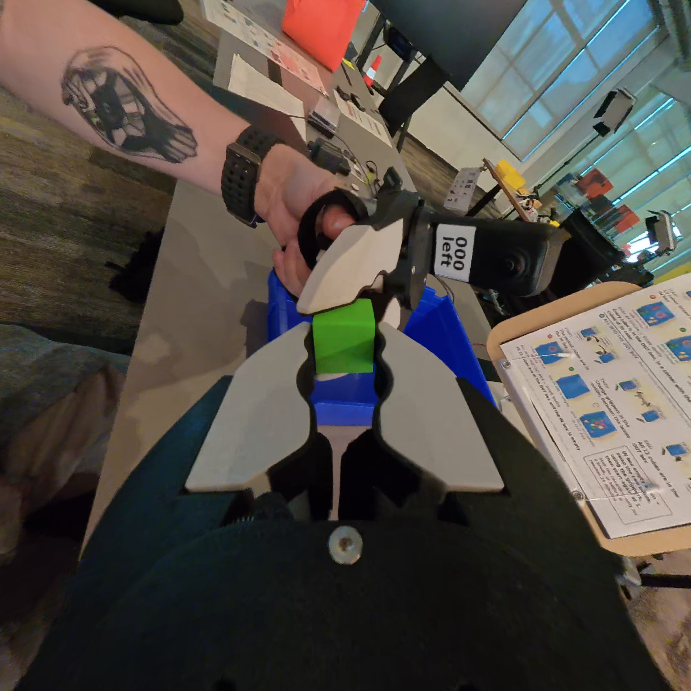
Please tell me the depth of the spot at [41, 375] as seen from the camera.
33.1 cm.
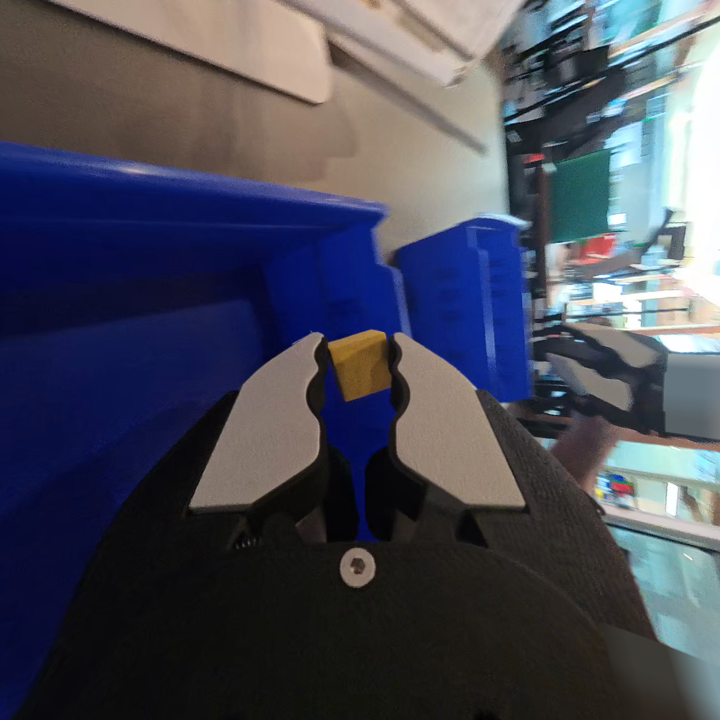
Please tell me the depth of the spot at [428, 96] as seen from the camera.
43.1 cm.
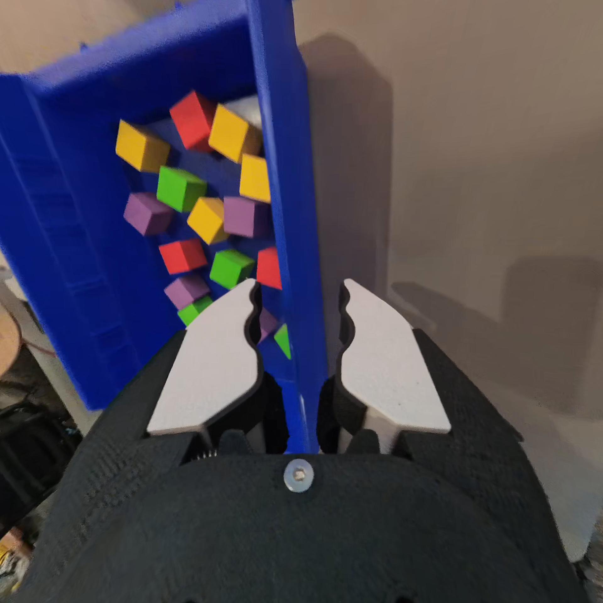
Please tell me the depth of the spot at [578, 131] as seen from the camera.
13.9 cm.
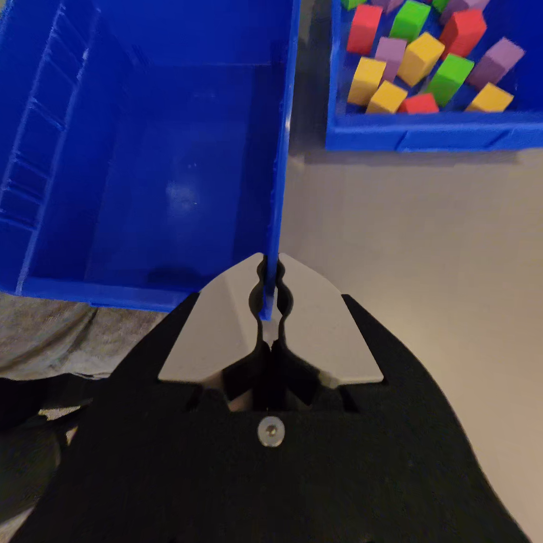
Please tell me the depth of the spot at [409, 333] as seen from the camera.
20.1 cm.
